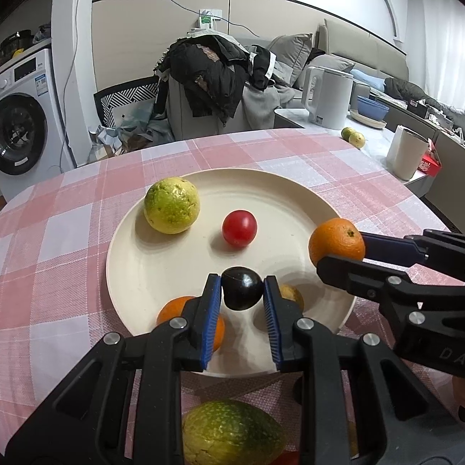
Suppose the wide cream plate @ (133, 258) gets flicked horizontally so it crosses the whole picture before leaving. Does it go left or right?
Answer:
right
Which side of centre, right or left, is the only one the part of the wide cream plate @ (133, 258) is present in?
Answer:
left
